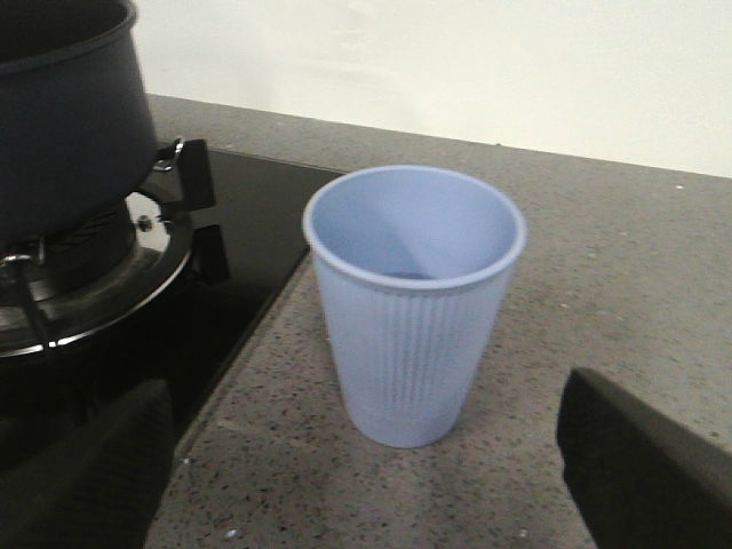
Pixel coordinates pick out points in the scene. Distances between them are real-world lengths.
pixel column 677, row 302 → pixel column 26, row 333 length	369 millimeters
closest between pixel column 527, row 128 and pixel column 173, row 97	pixel column 527, row 128
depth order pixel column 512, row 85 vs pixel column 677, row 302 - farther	pixel column 512, row 85
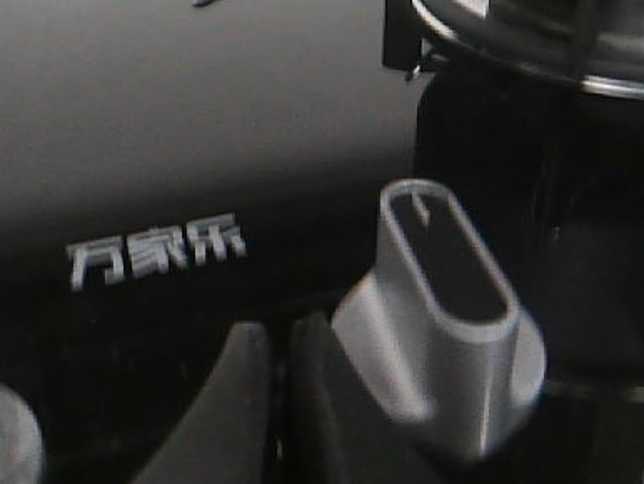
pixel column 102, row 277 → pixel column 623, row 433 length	131 millimeters
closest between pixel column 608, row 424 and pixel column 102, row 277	pixel column 608, row 424
